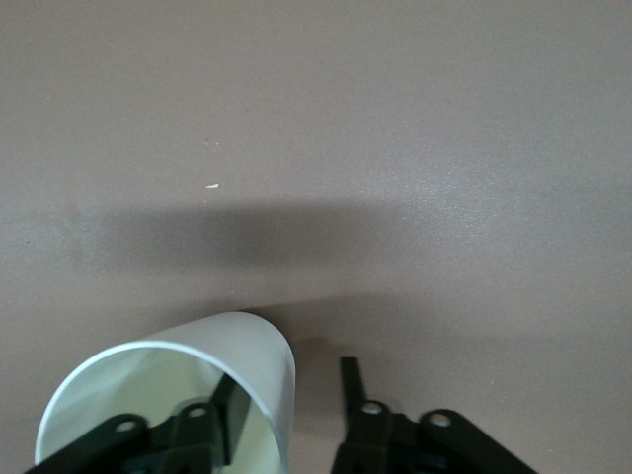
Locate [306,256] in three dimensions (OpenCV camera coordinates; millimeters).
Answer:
(-6, 9, 185)

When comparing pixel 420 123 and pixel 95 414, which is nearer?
pixel 95 414

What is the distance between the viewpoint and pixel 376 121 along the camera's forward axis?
7.06 inches

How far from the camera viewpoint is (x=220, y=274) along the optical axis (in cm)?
18.9

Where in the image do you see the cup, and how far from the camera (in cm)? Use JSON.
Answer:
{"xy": [247, 346], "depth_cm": 13.5}

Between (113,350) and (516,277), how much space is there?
0.166m

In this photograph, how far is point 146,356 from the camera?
15.3 centimetres

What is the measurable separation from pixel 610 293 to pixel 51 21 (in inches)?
11.85

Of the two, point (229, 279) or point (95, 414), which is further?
point (229, 279)

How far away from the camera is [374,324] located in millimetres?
184

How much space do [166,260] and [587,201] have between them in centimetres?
20.2

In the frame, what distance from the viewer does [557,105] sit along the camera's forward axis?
0.172 meters

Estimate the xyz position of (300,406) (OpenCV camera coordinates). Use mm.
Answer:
(-9, 83, 189)

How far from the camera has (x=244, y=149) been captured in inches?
7.30

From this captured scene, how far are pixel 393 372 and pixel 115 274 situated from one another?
0.148 meters

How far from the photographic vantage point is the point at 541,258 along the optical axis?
0.575ft

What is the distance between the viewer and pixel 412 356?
0.599 ft
